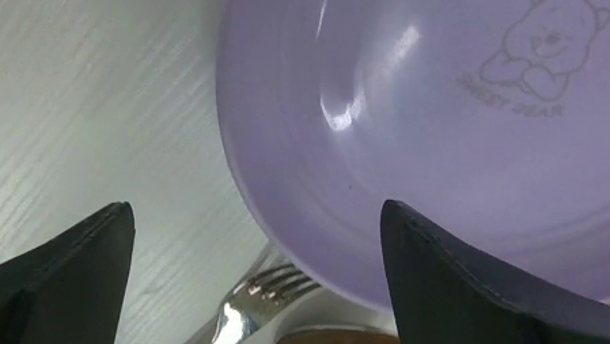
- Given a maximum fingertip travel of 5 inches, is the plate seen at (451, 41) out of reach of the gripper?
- No.
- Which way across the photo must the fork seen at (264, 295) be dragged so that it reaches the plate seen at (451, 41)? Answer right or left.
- Right.
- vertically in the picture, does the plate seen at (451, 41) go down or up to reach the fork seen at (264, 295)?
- Down.
